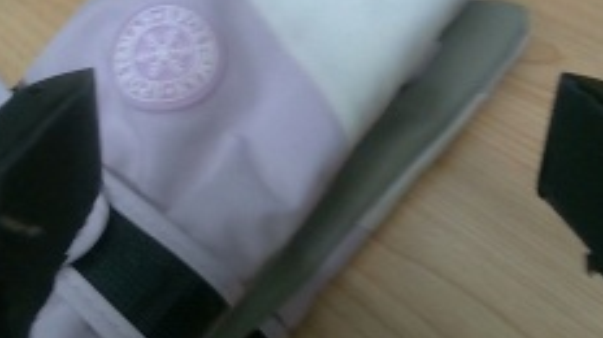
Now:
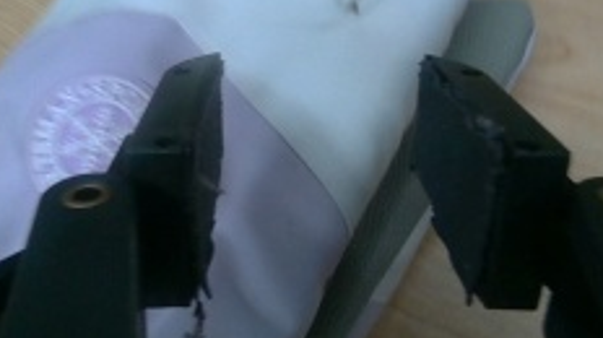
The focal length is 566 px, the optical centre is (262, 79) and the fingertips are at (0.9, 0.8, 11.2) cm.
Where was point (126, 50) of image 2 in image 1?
out of view
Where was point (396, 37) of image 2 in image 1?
[405, 10]
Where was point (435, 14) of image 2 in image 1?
out of view
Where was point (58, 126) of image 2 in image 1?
[136, 39]
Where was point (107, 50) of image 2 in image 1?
out of view
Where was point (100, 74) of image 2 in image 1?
[173, 5]
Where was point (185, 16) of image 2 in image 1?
out of view
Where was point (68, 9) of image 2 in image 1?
out of view
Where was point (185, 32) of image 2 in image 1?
out of view
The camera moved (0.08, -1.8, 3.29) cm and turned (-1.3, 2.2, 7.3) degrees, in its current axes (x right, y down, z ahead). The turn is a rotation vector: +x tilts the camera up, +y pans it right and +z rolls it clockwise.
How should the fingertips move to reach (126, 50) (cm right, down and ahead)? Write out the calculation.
Same point in image 1: out of view, so can't triangulate
Estimated depth ≈ 11.4 cm
Right of the camera = (x − centre x) × depth / focal length = (126 − 262) × 11.4 / 566 = -2.7 cm
Down from the camera = (y − centre y) × depth / focal length = (50 − 79) × 11.4 / 566 = -0.6 cm
From the fingertips = (right, down, depth) − fingertips = (-2.7, -0.6, 11.4) − (0.9, 0.8, 11.2) = (-3.6, -1.4, 0.2) cm
Between the fingers? maybe
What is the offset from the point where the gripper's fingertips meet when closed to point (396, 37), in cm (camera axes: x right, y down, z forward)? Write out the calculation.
Same point in image 1: (405, 10)
Lens distortion: small
Without the rotation = (405, 10) rotated by (1.3, -2.2, -7.3) degrees = (372, -19)
Shift in y = -19 − 37 = -56 px
Pixels from centre = -19 − 79 = -98 px
Depth = (focal length × move down − pixels from centre × move ahead) / shift = (566 × (-1.8) − (-98) × 3.29) / (-56) = (-1018.8 − (-322.42)) / (-56) = -696.38 / (-56) = 12.4 cm
Right of the camera = (x − centre x) × depth / focal length = (396 − 262) × 12.4 / 566 = 2.9 cm
Down from the camera = (y − centre y) × depth / focal length = (37 − 79) × 12.4 / 566 = -0.9 cm
From the fingertips = (right, down, depth) − fingertips = (2.9, -0.9, 12.4) − (0.9, 0.8, 11.2) = (2.0, -1.7, 1.2) cm
Between the fingers? no
